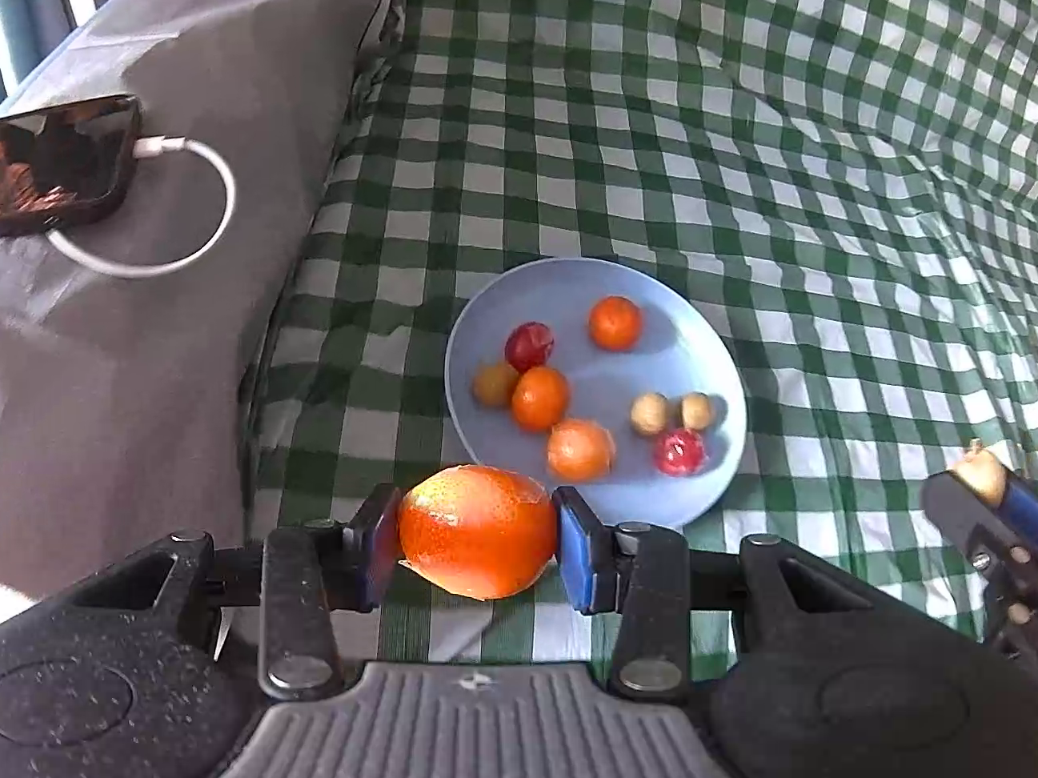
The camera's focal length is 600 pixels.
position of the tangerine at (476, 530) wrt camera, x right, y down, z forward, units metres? (-0.001, 0.037, 0.121)
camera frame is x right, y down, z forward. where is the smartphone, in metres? (-0.188, -0.083, 0.206)
